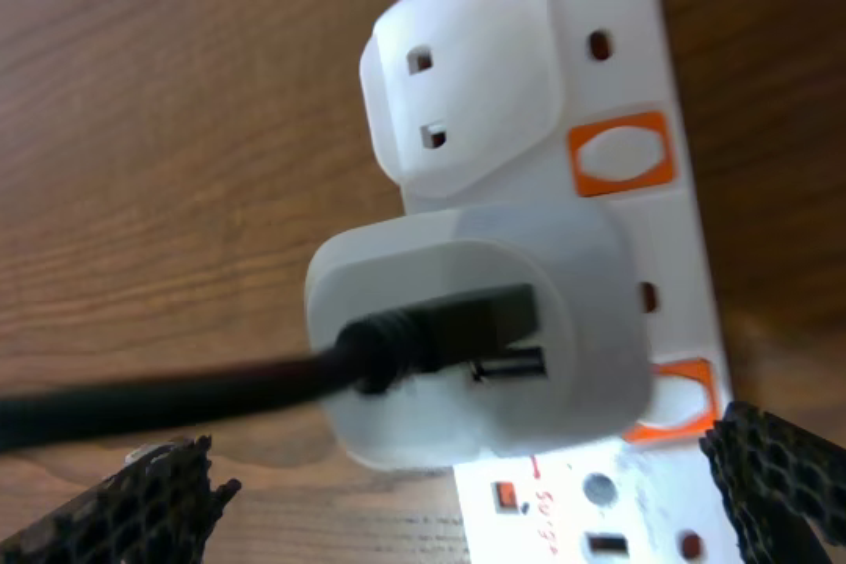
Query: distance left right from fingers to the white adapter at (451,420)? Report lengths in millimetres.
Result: Right 2 millimetres
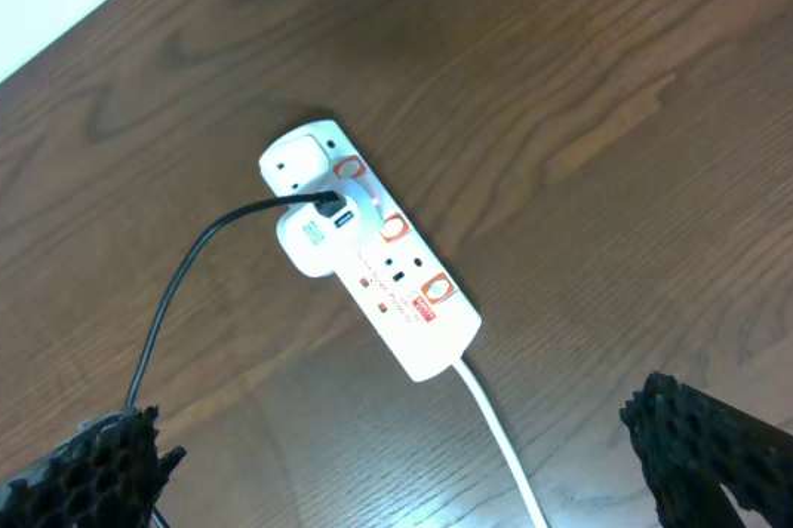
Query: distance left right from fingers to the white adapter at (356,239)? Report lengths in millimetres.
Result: Left 15 millimetres
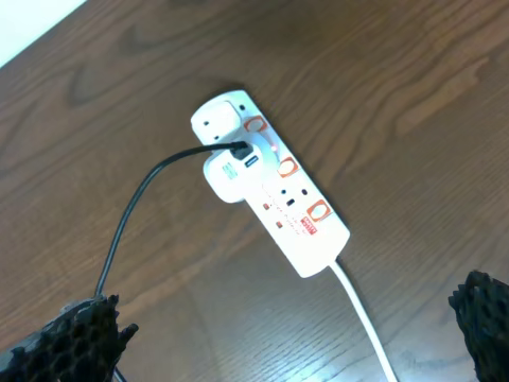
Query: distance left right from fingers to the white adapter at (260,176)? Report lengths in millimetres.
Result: Left 15 millimetres
